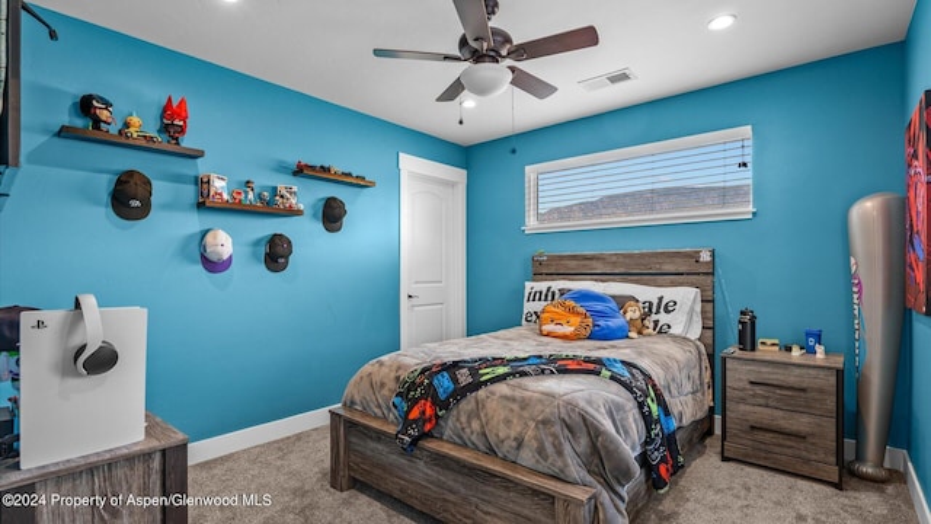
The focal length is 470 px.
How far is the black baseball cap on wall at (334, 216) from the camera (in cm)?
369.9
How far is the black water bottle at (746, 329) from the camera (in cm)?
293.4
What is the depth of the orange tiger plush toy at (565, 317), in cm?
320.3
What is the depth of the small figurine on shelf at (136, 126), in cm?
264.1
